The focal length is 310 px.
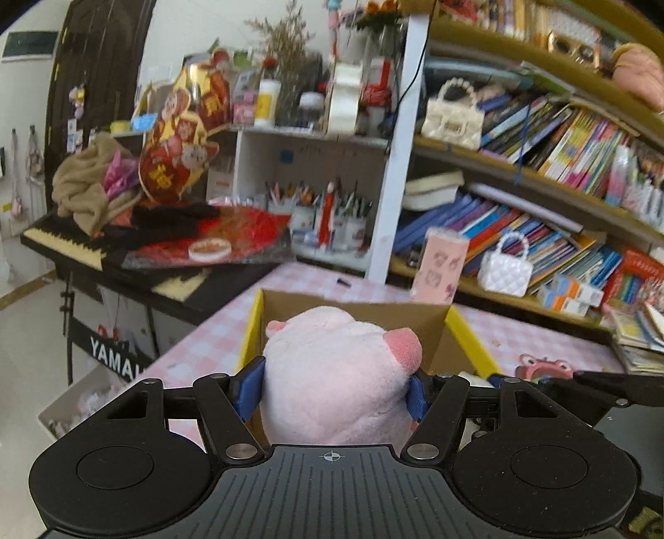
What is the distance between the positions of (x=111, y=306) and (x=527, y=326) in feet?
4.97

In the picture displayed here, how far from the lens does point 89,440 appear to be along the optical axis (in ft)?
0.17

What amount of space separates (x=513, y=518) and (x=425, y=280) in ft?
1.75

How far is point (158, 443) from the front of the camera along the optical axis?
57 millimetres

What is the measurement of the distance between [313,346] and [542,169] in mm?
717

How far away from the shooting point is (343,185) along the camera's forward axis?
885 mm

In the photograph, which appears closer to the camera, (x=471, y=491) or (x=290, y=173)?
(x=471, y=491)

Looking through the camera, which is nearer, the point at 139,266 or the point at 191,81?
the point at 139,266

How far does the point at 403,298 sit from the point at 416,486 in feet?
1.97

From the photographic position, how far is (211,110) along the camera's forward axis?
64.4 centimetres

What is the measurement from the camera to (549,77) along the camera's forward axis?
1.322 feet

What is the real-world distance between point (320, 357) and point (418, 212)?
0.64 m

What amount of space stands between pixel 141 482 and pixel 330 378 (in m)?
0.07

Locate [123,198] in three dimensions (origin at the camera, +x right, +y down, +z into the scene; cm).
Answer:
(-62.7, -25.9, 73.8)

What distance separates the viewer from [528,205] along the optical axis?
0.58 m

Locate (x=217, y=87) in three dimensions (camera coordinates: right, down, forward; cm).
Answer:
(-30.4, -51.5, 64.3)

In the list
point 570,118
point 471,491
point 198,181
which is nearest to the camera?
point 471,491

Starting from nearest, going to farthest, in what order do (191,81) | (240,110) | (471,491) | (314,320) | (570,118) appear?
(471,491)
(314,320)
(570,118)
(191,81)
(240,110)

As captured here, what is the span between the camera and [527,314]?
2.094ft

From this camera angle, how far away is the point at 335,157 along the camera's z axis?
890 mm

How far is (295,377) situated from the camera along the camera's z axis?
0.368 feet

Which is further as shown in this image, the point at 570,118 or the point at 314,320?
the point at 570,118

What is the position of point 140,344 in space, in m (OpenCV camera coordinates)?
(-0.824, 0.250, 1.116)
